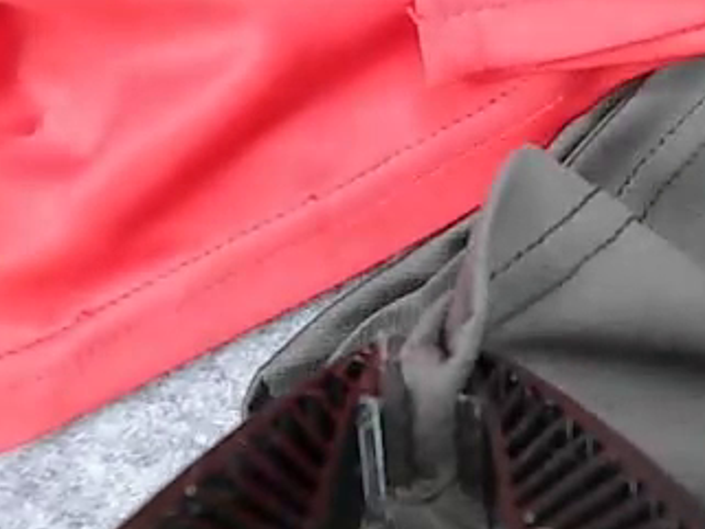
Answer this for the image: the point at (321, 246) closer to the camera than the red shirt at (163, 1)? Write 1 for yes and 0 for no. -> 0
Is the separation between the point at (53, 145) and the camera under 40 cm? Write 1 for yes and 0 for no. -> 1
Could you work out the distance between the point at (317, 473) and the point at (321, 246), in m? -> 0.084 m
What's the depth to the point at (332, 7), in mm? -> 159 mm
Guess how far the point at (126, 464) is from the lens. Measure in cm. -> 20.8 cm
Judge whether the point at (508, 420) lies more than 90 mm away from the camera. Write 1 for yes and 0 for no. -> 1
